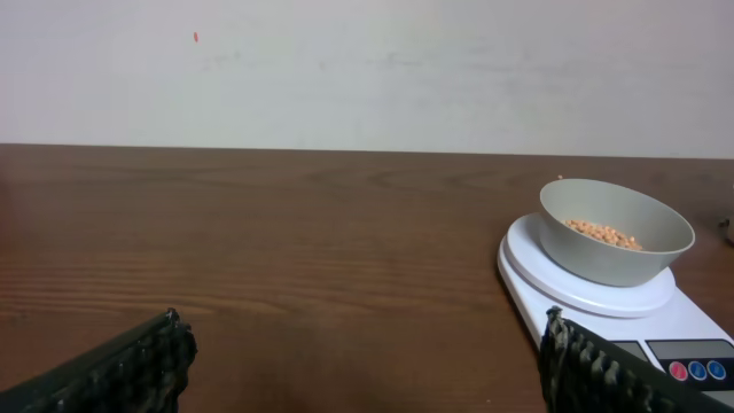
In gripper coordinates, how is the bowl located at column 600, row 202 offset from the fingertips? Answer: You'd move 228 mm to the right, 85 mm down and 260 mm forward.
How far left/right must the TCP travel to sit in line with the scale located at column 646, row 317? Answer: Probably 223 mm to the right.
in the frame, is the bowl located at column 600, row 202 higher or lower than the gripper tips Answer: In the frame, the bowl located at column 600, row 202 appears higher than the gripper tips.
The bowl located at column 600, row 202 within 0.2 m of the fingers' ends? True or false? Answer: false
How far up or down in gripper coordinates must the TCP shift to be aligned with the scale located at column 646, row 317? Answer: Shift 138 mm down.
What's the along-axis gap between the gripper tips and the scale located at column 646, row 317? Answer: 157 mm from the fingertips.
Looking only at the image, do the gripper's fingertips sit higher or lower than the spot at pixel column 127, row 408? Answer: In the image, the gripper's fingertips appear higher than the spot at pixel column 127, row 408.
